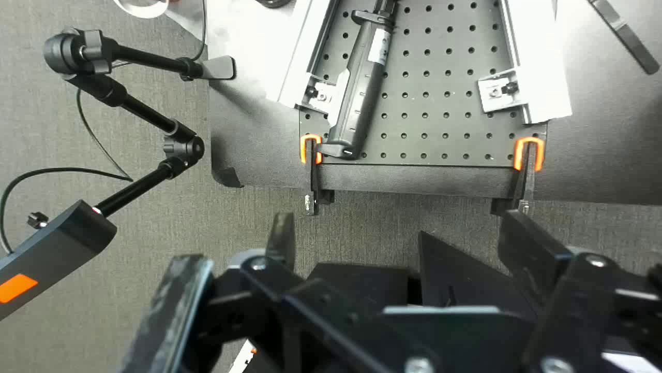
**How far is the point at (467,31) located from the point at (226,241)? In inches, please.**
49 inches

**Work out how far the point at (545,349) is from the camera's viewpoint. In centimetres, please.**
7 centimetres

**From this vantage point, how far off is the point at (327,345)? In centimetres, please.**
8 centimetres

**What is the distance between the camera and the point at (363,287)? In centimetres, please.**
115 centimetres

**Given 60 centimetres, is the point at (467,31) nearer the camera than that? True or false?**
true

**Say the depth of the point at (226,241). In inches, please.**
58 inches

